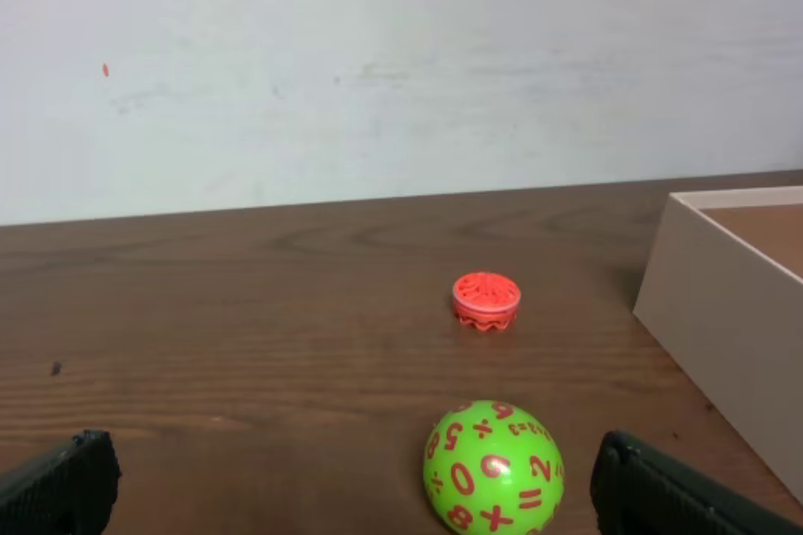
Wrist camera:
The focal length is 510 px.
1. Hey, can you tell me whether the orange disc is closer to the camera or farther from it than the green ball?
farther
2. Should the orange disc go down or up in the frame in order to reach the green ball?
down
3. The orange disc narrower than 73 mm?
yep
